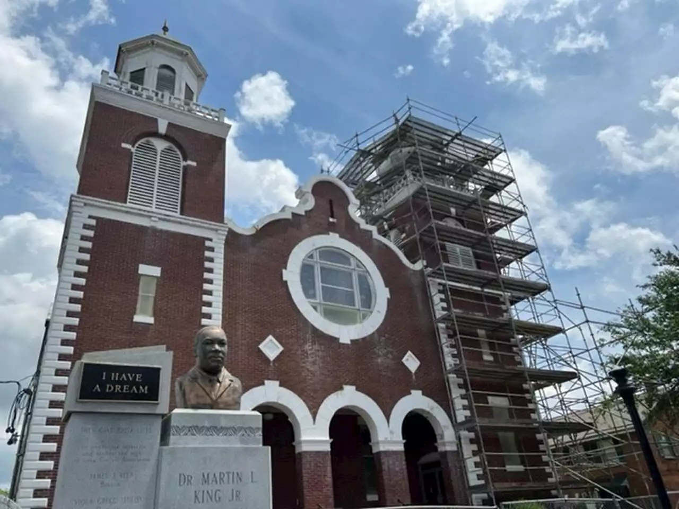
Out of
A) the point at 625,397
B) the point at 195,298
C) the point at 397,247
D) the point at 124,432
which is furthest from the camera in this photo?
the point at 397,247

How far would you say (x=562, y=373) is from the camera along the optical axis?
21125 mm

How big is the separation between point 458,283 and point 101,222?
549 inches

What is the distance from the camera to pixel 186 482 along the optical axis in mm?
6930

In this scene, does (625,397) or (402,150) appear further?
(402,150)

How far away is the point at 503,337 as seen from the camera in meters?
22.0

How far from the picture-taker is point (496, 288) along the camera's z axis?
2292 centimetres

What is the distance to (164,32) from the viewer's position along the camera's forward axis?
71.3 ft

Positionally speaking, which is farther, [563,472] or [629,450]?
[629,450]

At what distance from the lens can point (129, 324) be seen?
14445mm

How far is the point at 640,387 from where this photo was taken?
61.2 ft

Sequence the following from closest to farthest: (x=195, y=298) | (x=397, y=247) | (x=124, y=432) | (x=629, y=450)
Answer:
(x=124, y=432) < (x=195, y=298) < (x=397, y=247) < (x=629, y=450)

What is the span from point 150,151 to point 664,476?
101 ft

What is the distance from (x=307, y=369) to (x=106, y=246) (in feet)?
23.7

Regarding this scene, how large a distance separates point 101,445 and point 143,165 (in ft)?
40.5

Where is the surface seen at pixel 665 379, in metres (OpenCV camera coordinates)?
(11.38, 4.36, 17.98)

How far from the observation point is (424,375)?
19156 millimetres

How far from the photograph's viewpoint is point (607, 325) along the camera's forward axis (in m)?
21.5

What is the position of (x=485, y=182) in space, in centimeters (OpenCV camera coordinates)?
(746, -370, 2630)

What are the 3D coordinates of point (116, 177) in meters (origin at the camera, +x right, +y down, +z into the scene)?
(-7.22, -2.48, 16.69)

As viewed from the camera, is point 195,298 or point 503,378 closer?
point 195,298

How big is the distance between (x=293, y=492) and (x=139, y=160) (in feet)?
40.6

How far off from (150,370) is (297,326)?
31.3ft
